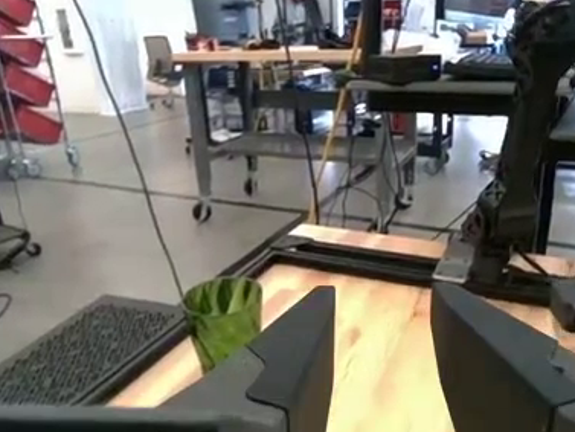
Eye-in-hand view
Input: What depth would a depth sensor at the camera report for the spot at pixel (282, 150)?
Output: around 3.34 m
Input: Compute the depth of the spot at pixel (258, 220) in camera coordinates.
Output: around 3.29 m
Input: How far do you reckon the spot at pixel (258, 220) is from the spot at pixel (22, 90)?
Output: around 2.43 m
